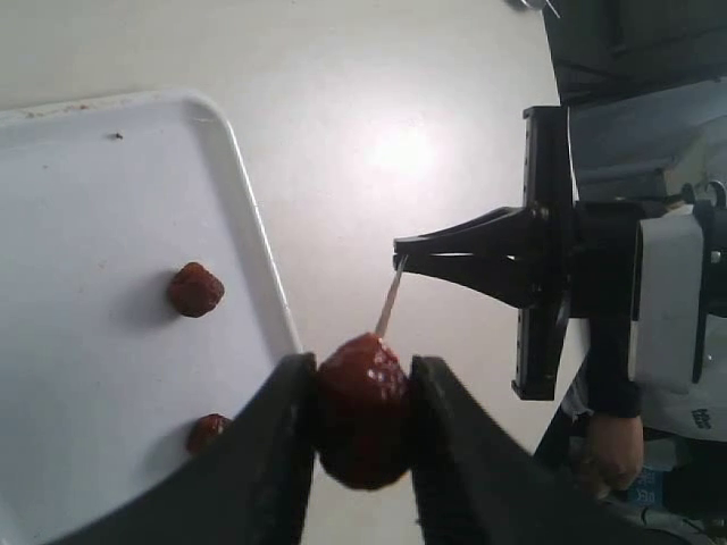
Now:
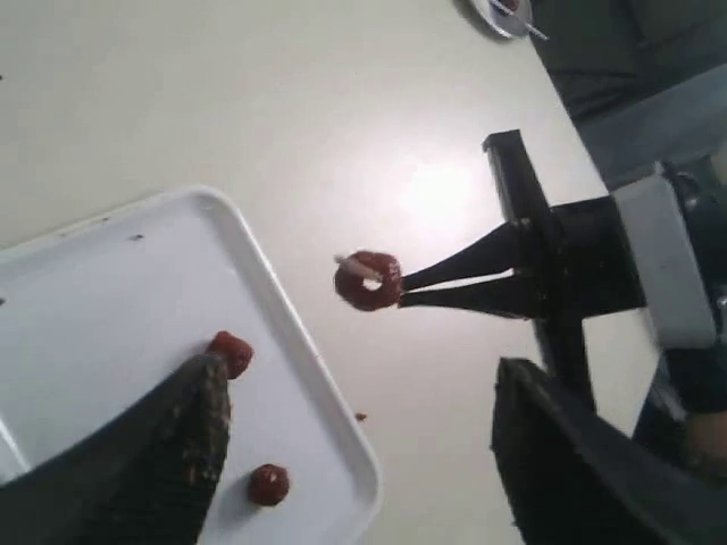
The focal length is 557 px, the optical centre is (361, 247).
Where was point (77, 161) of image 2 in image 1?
[58, 31]
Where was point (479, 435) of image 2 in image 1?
hidden
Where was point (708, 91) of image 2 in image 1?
[674, 107]
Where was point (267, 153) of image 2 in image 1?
[270, 72]
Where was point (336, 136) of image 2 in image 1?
[344, 71]
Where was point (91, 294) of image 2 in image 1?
[53, 191]
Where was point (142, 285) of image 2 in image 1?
[113, 192]
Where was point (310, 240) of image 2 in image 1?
[299, 178]
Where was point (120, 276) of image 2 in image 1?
[90, 177]
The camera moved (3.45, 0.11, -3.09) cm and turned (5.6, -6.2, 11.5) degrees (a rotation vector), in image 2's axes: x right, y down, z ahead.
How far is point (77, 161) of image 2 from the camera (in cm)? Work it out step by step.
In image 1: (58, 31)
Lens distortion: small
With the camera's turn undone = (58, 31) rotated by (-5.6, 6.2, -11.5) degrees = (110, 154)
Disparity in x = 110 - 77 = 33 px
Pixels from centre = 110 - 361 = -251 px
Depth = (focal length * move right - pixels from centre * move ahead) / disparity = (557 * 3.45 - (-251) * (-3.09)) / 33 = (1921.65 - 775.59) / 33 = 1146.06 / 33 = 34.7 cm
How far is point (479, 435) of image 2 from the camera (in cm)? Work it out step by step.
In image 1: hidden, so can't triangulate
Depth by eye ≈ 51.1 cm
